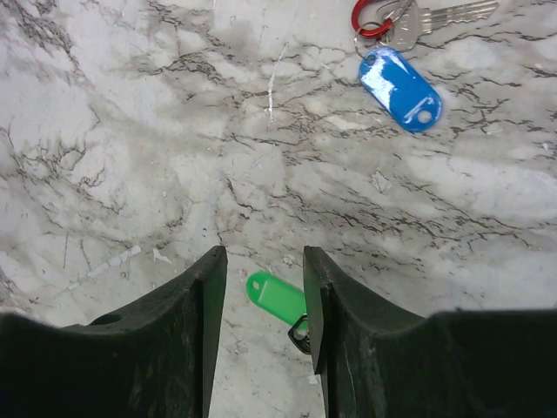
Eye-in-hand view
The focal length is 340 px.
Operator: Viewing the camera frame correctly, on which side of the gripper is the red clip, right or left?
Robot: right
Operator: Seen from the wrist camera, if the arm fetches the red clip and brings it back to the gripper's starting point, is the trip back a move to the left?
Robot: yes
Operator: Which way in the image would the plain silver metal key located at (419,22) need to slide to cover the green plastic tag located at (271,293), right or left?
Robot: left
Operator: If things can only be pushed rightward in the camera's view, which of the plain silver metal key located at (419,22) or the green plastic tag located at (271,293) should be pushed to widen the gap between them?
Robot: the plain silver metal key
